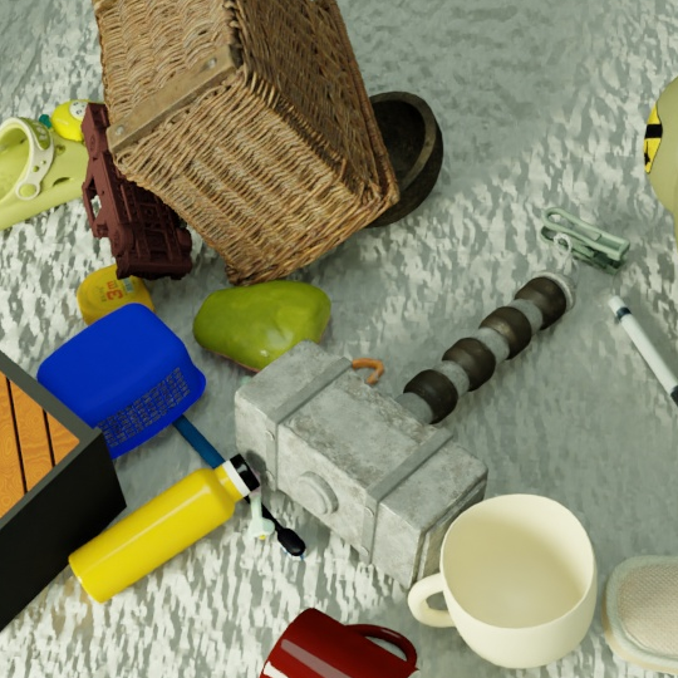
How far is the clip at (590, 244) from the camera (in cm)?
93.1
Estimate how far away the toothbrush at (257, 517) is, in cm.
87.0
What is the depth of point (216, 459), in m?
0.866
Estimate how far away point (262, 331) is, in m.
0.893
